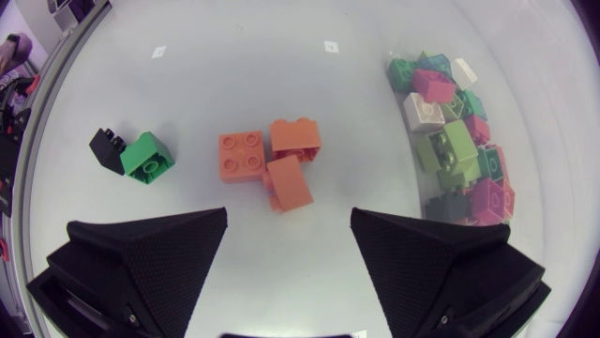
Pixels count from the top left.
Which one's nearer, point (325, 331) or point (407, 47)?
Point (325, 331).
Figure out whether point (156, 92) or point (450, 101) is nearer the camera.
Point (450, 101).
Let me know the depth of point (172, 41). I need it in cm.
About 19.7 cm.
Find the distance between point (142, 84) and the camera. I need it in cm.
About 17.5 cm.
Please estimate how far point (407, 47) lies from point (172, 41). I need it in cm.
About 25.3 cm.
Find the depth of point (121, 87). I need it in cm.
About 17.3 cm.
